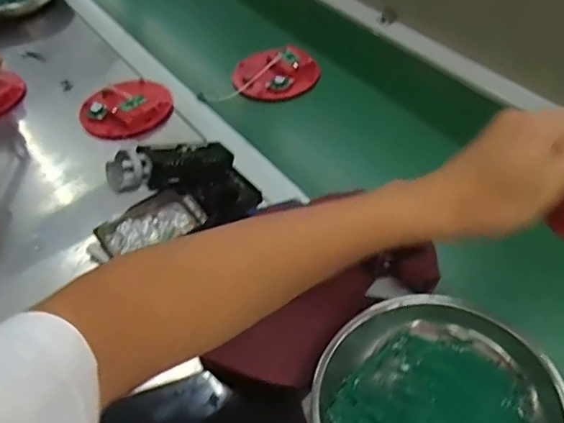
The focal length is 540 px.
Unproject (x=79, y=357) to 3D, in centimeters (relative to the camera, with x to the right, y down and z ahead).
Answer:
(-10.6, 7.7, 28.9)

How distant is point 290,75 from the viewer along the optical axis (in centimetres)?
75.8

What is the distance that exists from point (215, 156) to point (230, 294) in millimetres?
235

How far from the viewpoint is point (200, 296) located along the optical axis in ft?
1.120

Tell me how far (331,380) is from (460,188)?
0.186 m

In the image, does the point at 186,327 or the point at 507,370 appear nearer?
the point at 186,327

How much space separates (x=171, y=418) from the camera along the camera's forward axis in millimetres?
440

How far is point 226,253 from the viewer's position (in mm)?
339

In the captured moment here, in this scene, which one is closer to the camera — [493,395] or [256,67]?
[493,395]

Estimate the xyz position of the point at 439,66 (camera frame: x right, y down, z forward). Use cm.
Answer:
(26.2, -24.1, 88.0)

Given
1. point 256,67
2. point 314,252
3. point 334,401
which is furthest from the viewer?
point 256,67

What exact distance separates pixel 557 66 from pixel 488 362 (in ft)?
3.394

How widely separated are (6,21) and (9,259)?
0.489m

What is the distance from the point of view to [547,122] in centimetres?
34.4

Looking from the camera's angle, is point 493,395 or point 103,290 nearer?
point 103,290

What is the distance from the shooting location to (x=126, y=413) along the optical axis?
1.446 ft

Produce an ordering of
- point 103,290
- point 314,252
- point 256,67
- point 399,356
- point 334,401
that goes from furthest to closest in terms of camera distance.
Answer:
point 256,67
point 399,356
point 334,401
point 314,252
point 103,290

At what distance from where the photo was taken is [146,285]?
1.049ft

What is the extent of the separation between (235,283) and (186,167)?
222 millimetres

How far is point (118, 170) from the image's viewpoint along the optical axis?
509 mm

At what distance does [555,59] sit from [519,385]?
1.041m

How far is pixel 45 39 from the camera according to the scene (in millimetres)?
992

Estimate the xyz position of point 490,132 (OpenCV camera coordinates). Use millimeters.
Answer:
(142, -54, 359)
